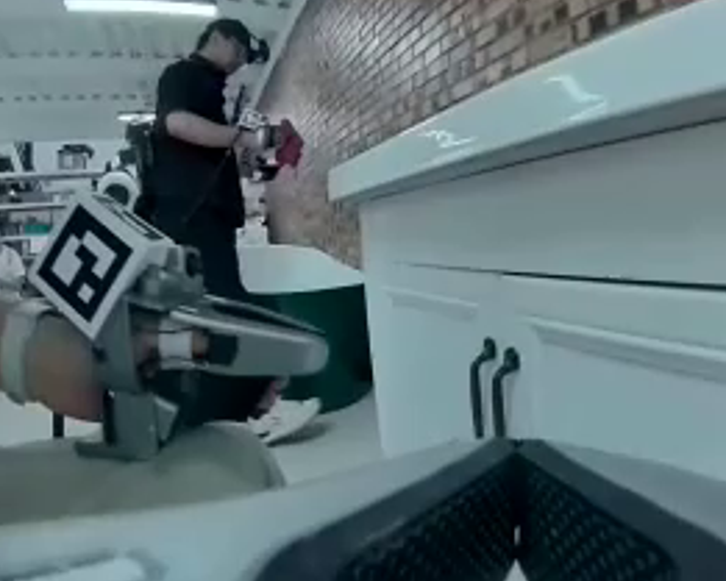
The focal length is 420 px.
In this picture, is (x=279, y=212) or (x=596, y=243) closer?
(x=596, y=243)

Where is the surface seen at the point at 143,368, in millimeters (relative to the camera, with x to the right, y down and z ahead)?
(-139, 50, 273)

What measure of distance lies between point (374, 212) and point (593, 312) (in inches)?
16.17

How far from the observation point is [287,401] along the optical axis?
187.3 centimetres

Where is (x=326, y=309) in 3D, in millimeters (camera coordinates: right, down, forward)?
(-152, 82, 1837)

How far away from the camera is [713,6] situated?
11.3 cm

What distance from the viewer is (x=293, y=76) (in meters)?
3.292

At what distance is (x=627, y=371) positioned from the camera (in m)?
0.239

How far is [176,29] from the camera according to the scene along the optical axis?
158.75 inches

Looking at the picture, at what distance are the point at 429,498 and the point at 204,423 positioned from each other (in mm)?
289

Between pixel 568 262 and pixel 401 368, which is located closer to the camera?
pixel 568 262

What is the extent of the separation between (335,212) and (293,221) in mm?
1068

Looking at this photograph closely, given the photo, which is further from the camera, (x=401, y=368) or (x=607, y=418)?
(x=401, y=368)

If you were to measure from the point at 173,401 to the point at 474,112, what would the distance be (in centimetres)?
29.7

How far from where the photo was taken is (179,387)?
303 mm

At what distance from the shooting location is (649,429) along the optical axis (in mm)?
227

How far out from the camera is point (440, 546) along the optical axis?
0.264ft

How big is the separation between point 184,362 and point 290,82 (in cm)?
363.7

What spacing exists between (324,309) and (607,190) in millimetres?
1642

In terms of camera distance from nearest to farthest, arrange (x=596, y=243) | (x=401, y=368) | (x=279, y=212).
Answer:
(x=596, y=243), (x=401, y=368), (x=279, y=212)

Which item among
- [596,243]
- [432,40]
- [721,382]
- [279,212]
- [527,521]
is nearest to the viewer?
[527,521]

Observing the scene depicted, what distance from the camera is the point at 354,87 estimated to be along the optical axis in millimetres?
2001

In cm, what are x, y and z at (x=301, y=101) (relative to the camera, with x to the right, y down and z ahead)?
(-51.4, -137.9, 305.7)
